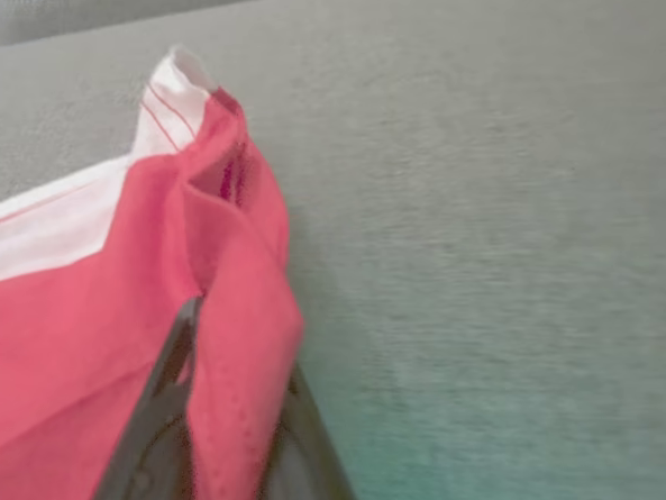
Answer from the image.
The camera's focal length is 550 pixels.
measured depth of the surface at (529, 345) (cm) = 15
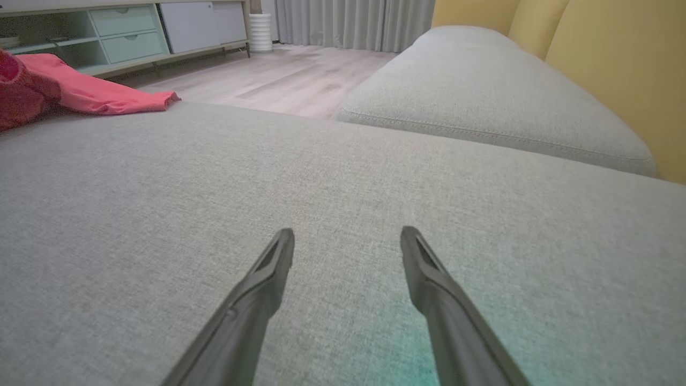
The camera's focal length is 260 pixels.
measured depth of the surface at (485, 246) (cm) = 14
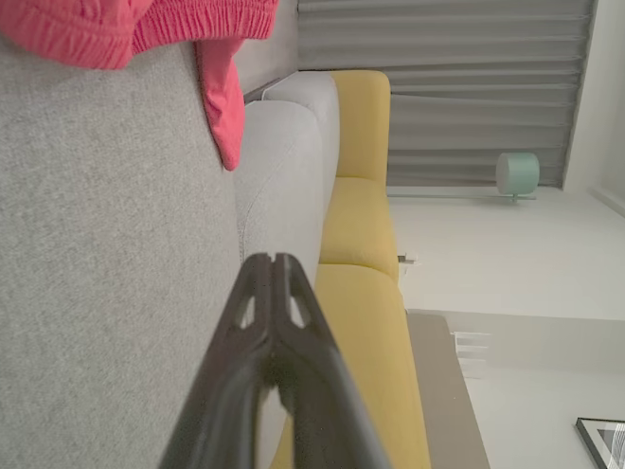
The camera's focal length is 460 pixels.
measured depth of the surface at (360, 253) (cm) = 189
